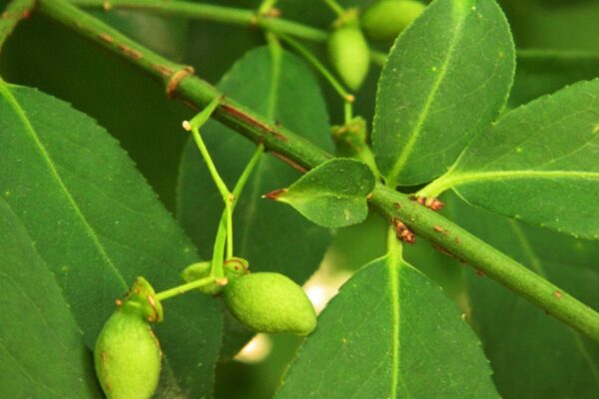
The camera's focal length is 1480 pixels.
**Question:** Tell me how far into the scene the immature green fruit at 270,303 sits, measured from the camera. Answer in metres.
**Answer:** 0.146

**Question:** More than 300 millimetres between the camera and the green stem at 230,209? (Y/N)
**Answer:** N

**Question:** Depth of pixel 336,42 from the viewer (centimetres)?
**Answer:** 18.4

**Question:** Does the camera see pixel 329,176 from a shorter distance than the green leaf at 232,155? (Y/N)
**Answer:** Y

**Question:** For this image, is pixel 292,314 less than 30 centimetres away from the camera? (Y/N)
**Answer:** Y

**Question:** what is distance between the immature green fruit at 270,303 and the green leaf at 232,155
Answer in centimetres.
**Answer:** 3.8

